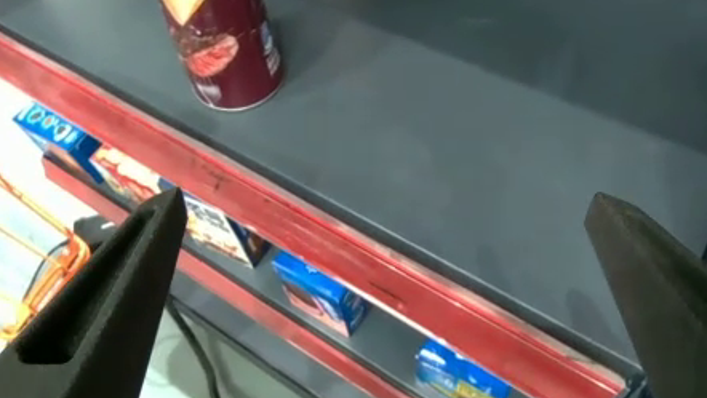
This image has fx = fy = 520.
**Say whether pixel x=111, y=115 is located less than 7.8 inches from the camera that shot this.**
No.

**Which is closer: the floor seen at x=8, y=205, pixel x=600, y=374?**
Pixel x=600, y=374.

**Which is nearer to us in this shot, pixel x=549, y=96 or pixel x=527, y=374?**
Pixel x=527, y=374.

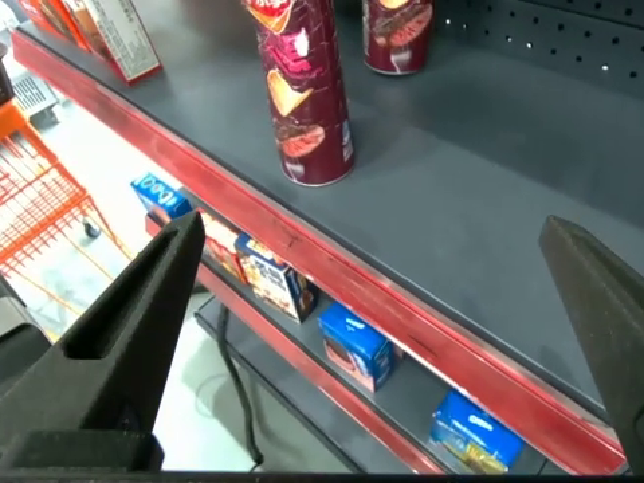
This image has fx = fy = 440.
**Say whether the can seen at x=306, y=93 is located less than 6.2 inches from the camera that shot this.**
No.

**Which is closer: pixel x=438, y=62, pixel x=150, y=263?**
Pixel x=150, y=263.

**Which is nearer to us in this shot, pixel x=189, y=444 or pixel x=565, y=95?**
Pixel x=565, y=95.

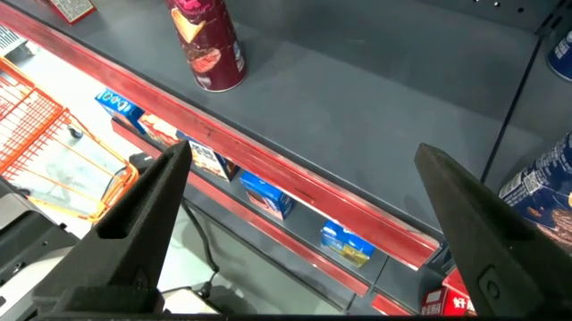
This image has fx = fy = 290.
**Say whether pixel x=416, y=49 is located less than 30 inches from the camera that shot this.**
Yes.

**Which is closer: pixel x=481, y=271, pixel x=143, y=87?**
Pixel x=481, y=271.

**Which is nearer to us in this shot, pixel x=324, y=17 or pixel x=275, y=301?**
Pixel x=324, y=17.

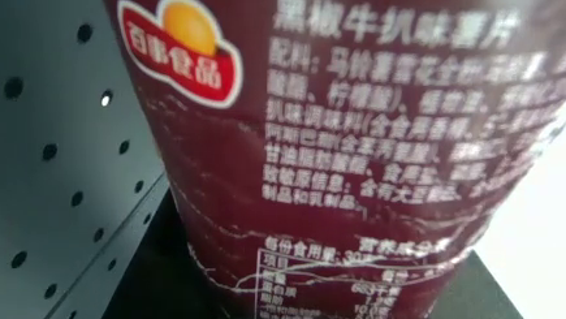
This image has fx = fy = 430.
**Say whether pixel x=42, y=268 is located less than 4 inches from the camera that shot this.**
No.

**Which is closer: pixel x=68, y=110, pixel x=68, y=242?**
Pixel x=68, y=110.

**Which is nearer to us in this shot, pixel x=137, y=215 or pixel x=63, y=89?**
Pixel x=63, y=89.

